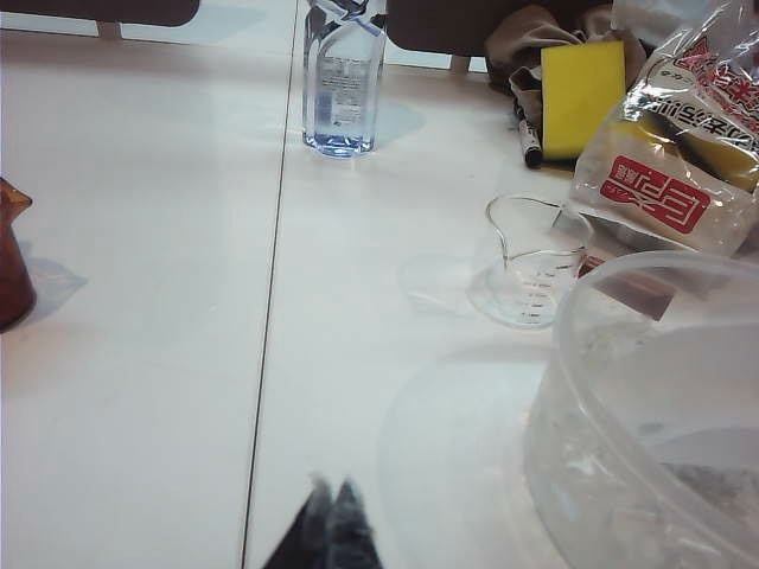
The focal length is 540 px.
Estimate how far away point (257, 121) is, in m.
0.481
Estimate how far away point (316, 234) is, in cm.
35.4
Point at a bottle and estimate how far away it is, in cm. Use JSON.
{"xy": [344, 52], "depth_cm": 39.6}
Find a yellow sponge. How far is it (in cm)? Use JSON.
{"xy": [584, 74], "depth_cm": 46.9}
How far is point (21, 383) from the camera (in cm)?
23.6
